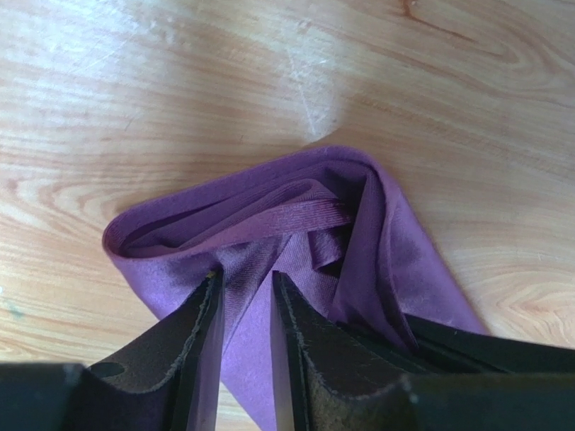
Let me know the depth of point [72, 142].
Around 12.8 cm.

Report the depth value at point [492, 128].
Estimated at 14.4 cm.

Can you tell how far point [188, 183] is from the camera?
The depth is 14.2 cm.

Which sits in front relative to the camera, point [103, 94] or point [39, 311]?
Point [103, 94] is closer to the camera.

